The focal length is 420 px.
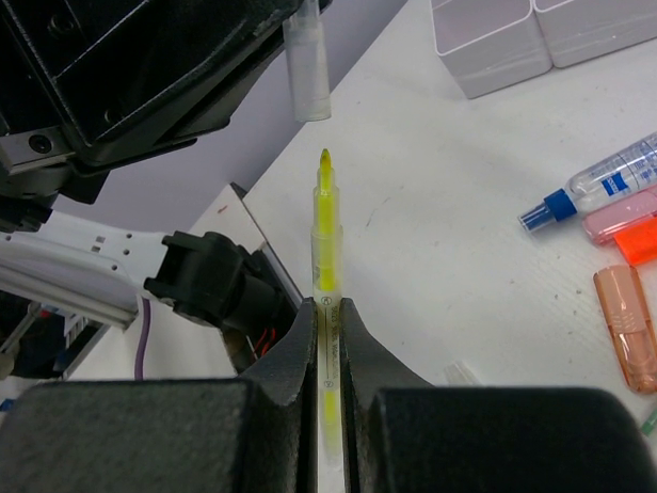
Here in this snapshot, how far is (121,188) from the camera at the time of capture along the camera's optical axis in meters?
0.650

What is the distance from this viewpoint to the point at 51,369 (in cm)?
159.4

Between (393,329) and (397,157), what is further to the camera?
(397,157)

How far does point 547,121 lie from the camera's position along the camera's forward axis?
15.40 inches

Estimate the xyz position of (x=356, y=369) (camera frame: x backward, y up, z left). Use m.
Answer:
(-0.084, -0.025, -0.006)

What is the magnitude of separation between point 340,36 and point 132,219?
44.6 centimetres

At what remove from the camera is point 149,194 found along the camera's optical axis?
0.674 metres

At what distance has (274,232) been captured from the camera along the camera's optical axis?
595 millimetres

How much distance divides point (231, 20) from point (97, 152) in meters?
0.060

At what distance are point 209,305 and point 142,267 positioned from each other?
0.073m

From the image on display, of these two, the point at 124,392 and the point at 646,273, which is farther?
the point at 646,273

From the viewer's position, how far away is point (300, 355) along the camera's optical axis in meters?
0.092

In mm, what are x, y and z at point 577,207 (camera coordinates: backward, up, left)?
(-318, 30, -192)

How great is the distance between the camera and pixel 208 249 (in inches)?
16.42

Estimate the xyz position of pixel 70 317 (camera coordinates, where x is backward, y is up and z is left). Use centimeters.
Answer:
(-107.1, -18.2, 65.9)

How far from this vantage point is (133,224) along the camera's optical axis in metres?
0.689

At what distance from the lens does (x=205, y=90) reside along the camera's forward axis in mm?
111

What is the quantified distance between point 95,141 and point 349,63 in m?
0.644

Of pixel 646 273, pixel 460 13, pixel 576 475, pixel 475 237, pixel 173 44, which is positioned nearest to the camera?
pixel 576 475

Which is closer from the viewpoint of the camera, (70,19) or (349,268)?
(70,19)

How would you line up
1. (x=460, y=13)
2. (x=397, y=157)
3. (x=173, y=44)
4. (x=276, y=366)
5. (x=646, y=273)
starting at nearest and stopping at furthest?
(x=276, y=366) → (x=173, y=44) → (x=646, y=273) → (x=460, y=13) → (x=397, y=157)

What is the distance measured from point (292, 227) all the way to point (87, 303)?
1.284 feet

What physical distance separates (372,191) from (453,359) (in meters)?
0.229
